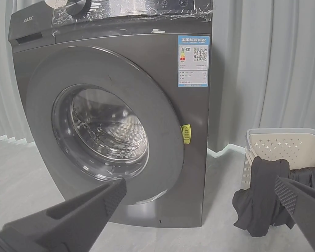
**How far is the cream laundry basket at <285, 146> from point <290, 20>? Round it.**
Approximately 28 inches

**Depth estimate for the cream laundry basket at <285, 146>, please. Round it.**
Approximately 24 inches

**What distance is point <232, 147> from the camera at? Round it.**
Approximately 42 inches

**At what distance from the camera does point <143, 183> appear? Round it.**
Approximately 18 inches

